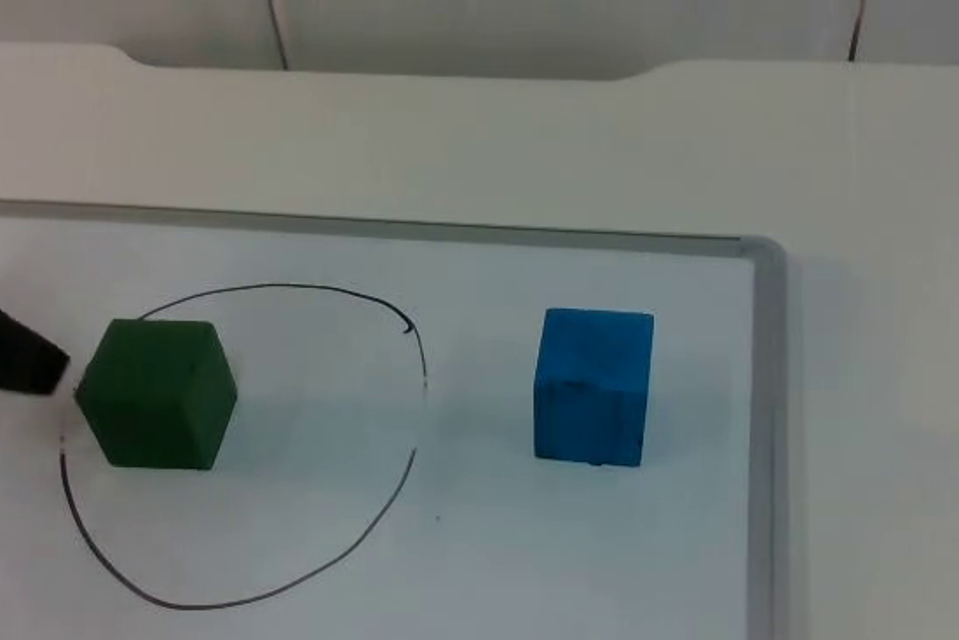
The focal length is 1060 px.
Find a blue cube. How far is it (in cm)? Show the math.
Location: (595, 353)
Endpoints: (585, 461), (597, 311)
Size in pixels = sqrt((597 - 585)^2 + (461 - 311)^2) = 150 px
Actual size ≈ 6.7 cm
Distance = focal length * actual size / size in pixels = 1060 * 6.7 / 150 = 47.3 cm
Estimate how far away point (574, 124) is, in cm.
67.1
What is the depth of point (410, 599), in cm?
43.8
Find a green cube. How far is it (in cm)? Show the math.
Location: (157, 393)
Endpoints: (77, 392), (236, 396)
Size in pixels = sqrt((236 - 77)^2 + (396 - 392)^2) = 159 px
Actual size ≈ 7.3 cm
Distance = focal length * actual size / size in pixels = 1060 * 7.3 / 159 = 48.7 cm
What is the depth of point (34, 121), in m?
0.716
